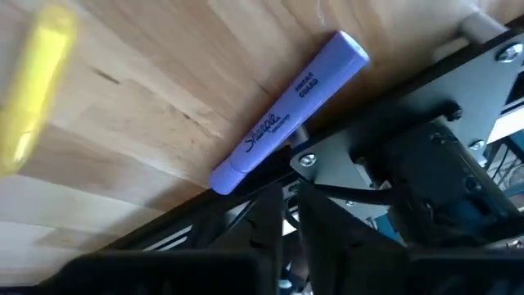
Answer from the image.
Input: From the wrist cam's point of view, where is the yellow marker at column 34, row 86 relative to the gripper's aim, horizontally and vertically, in cm?
Output: 9.4 centimeters to the left and 4.3 centimeters up to line up with the yellow marker at column 34, row 86.
Input: if the hand moves 10 centimeters straight ahead, does it still fall short of the black frame rail
True or false?
Output: false
Input: how far is the black frame rail off the gripper centerline, left or right, in cm?
Output: 6.3 centimeters to the right.
Input: tcp to the purple marker at column 288, row 111 along the approach axis, how far
(in cm)
Output: Close to 3.6 centimeters.
